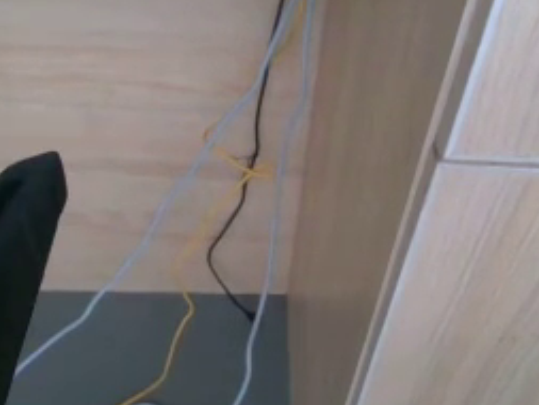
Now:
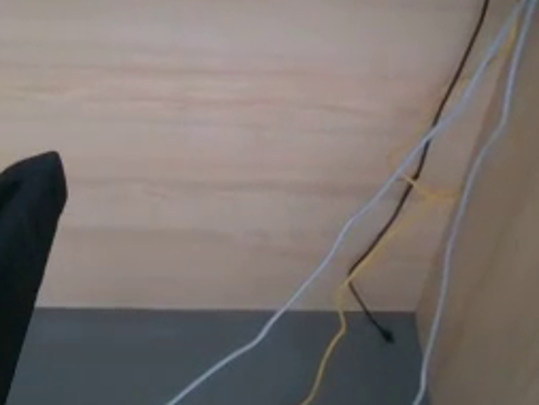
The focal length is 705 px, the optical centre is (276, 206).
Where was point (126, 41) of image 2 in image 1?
out of view
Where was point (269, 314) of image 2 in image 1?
[137, 295]
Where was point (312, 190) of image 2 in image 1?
[153, 169]
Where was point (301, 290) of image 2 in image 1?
[166, 272]
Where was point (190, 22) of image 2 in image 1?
out of view
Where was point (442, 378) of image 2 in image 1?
[291, 360]
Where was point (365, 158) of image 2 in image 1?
[198, 137]
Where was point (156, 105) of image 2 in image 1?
out of view
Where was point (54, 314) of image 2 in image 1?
out of view
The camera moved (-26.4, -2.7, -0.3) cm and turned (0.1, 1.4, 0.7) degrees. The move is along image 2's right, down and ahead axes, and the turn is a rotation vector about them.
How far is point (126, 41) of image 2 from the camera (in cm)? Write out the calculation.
Same point in image 1: out of view, so can't triangulate
Depth by eye ≈ 86.0 cm
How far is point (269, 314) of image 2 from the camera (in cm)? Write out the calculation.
Same point in image 1: (137, 295)
Lens distortion: small
With the camera's turn undone = (137, 295) rotated by (-0.1, -1.4, -0.7) degrees = (120, 299)
Shift in x = 120 - 269 = -149 px
Pixels from centre = 120 - 276 = -156 px
Depth = (focal length × move right - pixels from centre × move ahead) / shift = (705 × (-26.4) - (-156) × (-0.3)) / (-149) = (-18612 - 46.8) / (-149) = -18658.8 / (-149) = 125.2 cm
